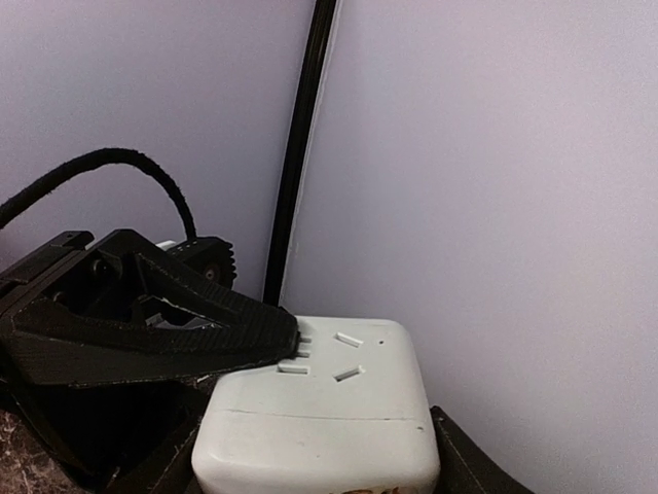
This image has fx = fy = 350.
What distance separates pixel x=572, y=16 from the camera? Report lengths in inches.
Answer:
12.5 in
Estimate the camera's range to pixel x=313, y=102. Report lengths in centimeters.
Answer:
68.8 cm
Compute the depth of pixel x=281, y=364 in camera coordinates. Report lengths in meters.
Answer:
0.088 m
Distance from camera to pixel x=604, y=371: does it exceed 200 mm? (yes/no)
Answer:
yes
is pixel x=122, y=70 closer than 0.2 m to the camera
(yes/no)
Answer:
no
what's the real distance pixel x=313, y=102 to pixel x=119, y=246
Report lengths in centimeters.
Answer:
65.4 cm
